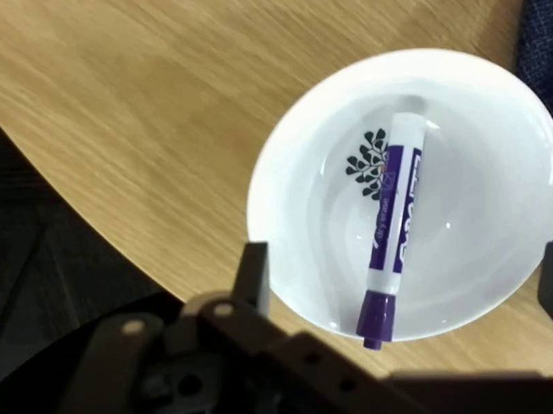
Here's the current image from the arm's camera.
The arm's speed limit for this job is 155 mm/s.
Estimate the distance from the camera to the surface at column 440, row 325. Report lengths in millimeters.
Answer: 255 mm
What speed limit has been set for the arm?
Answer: The arm's speed limit is 155 mm/s.
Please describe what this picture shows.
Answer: A purple and white marker lies in a white bowl with a dark leaf design, on a wooden table with a black gripper at the edge of the view.
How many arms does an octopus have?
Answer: An octopus has eight arms.
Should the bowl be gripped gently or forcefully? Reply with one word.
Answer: Gently
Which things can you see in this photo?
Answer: I can see a white bowl, a purple and white dry erase marker, a wooden table, a bit of dark blue fabric and parts of a black gripper.
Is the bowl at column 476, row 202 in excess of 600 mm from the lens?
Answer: no
